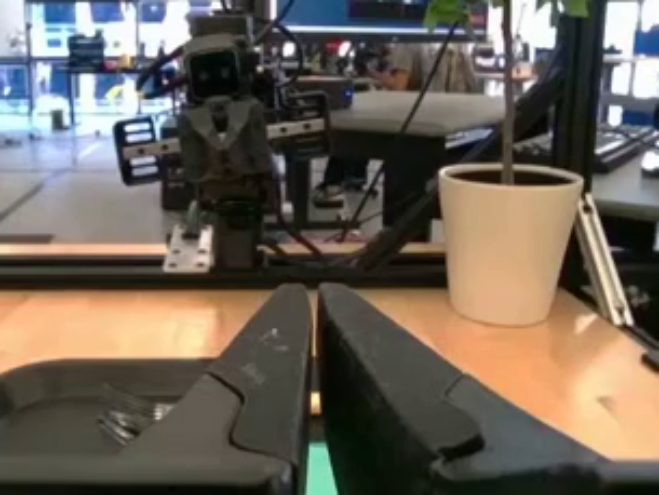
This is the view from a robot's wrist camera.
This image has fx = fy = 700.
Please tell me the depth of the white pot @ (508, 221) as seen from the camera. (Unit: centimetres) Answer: 63.2 centimetres
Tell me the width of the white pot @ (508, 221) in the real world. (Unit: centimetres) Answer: 10.9 centimetres
